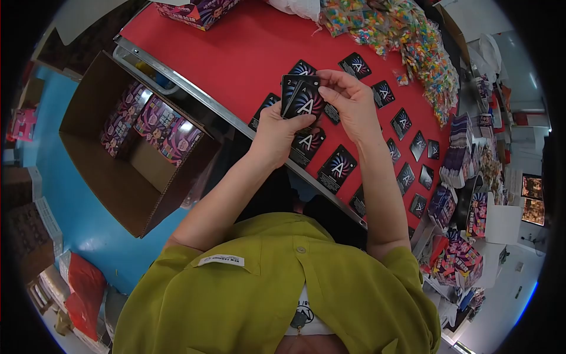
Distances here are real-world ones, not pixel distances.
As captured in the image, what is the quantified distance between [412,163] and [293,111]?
1.305 feet

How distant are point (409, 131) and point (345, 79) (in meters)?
0.324

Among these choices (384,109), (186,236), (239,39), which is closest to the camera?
(186,236)

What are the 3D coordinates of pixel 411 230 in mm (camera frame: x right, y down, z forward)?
(416, 168, 441)

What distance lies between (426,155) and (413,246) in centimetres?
30.1

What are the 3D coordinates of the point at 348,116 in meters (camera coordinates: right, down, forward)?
(0.095, -0.084, 0.230)

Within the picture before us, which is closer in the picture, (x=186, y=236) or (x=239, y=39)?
(x=186, y=236)

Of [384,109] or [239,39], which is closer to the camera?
[239,39]

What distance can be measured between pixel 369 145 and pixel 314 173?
14.2cm

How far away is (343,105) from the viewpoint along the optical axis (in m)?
0.231

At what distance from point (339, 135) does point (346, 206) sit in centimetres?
15.5

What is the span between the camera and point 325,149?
361 millimetres

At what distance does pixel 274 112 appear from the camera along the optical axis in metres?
0.254

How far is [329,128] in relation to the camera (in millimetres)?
357

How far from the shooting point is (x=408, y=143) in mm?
406

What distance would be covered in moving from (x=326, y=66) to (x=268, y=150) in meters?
0.261

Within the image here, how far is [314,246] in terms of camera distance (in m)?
0.243

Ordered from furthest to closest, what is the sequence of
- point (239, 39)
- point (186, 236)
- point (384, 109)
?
point (384, 109) > point (239, 39) > point (186, 236)

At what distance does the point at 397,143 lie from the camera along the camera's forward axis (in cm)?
40.0

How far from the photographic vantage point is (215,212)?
0.253 metres

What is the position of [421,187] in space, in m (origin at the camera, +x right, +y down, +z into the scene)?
(0.434, 0.032, 0.431)

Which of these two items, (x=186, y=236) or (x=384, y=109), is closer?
(x=186, y=236)

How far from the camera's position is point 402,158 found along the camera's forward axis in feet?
1.330
